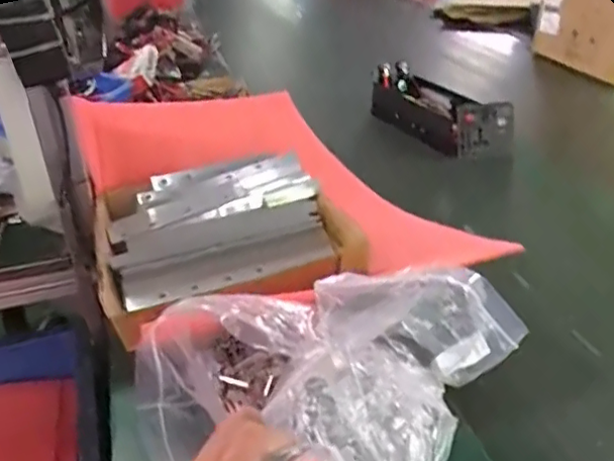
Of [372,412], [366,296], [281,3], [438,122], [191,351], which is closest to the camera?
[372,412]

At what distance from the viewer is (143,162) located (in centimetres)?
87.5

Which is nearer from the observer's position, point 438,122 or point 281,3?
point 438,122

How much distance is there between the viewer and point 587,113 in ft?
3.917

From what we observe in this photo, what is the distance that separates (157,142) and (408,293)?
523 millimetres

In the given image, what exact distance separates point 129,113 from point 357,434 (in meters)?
0.494

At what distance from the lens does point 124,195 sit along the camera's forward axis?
0.755 m

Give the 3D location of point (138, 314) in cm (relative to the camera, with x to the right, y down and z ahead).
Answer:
(-13.3, 6.7, 47.8)

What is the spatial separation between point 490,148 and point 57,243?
65.0 cm

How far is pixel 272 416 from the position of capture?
401 mm

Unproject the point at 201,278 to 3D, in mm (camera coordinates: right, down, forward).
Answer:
(-99, 45, 569)

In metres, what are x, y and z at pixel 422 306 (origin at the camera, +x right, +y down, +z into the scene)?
(0.082, 0.054, 0.427)

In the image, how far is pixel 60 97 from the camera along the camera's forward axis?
620mm

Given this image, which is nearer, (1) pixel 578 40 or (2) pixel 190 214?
(2) pixel 190 214

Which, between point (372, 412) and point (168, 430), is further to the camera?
point (168, 430)

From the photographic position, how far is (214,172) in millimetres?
731

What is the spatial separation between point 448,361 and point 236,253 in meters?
0.241

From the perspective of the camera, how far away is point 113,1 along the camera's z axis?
160.5 centimetres

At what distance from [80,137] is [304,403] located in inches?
19.10

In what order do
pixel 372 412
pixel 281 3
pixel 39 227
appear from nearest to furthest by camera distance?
pixel 372 412 → pixel 39 227 → pixel 281 3

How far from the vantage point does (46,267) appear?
71.8 centimetres

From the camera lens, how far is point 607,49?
44.10 inches

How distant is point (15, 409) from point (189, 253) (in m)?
0.376
